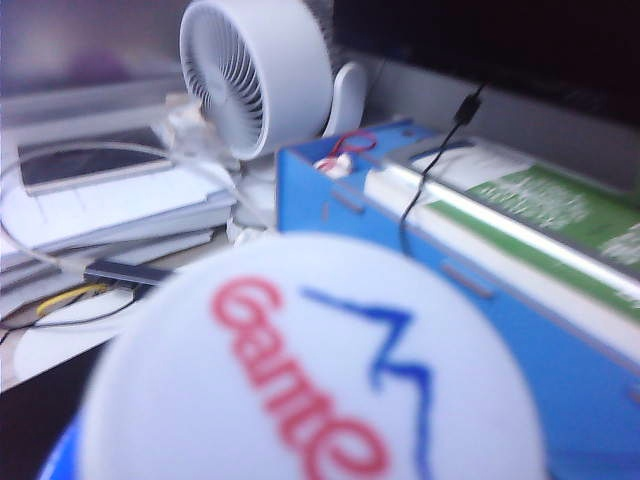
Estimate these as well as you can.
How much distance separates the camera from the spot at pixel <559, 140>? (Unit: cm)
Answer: 42.1 cm
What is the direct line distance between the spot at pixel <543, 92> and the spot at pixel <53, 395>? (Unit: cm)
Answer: 41.0 cm
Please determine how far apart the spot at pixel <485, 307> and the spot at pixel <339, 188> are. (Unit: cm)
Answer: 16.4 cm
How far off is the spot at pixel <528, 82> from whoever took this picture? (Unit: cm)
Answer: 34.4 cm
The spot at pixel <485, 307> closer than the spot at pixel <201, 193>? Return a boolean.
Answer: true
